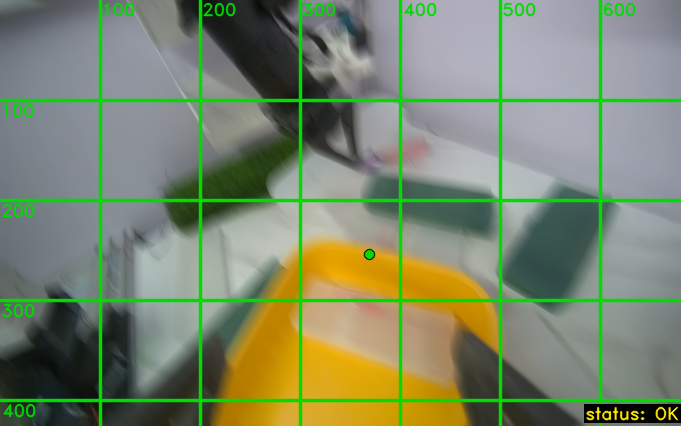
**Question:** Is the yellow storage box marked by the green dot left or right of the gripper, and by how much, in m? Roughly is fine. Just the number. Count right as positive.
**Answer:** +0.04

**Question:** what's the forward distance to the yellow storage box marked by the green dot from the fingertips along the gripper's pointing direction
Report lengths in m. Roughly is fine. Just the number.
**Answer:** 0.19

